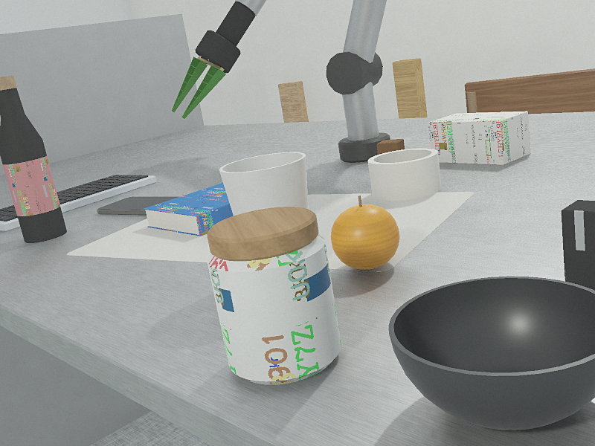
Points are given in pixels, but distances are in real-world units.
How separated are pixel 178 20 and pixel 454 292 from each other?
184.2 cm

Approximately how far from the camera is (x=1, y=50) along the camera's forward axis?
67.32 inches

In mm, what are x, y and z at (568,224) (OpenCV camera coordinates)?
(195, 1, 472)

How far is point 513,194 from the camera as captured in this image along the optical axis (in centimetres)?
78.0

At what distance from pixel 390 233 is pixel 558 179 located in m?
0.333

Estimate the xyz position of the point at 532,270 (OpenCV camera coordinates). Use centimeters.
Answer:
(19.7, 4.0, 55.1)

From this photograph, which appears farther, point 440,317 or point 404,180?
point 404,180

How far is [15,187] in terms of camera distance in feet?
2.999

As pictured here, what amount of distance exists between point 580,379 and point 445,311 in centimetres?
11.7

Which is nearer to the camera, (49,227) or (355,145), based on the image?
(49,227)

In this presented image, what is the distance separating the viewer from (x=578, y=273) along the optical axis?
479mm

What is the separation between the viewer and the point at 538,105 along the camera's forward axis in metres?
1.993

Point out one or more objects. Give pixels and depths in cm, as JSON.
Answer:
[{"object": "bowl", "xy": [500, 343], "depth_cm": 41.0}, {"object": "bottle", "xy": [27, 169], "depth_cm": 90.8}, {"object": "jar", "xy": [274, 294], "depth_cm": 41.1}]

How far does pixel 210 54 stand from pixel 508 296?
1.037m

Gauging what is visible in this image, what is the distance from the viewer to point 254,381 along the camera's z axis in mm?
436

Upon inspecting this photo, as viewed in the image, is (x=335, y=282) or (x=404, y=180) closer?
(x=335, y=282)

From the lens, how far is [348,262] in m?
0.601

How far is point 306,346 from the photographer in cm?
42.4
